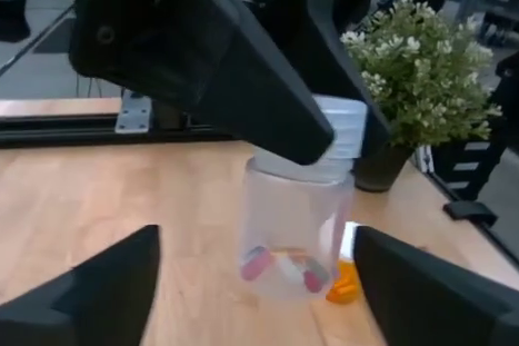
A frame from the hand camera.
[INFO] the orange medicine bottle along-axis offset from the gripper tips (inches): 7.1
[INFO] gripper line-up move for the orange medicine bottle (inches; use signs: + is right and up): [+4.1, -5.9]
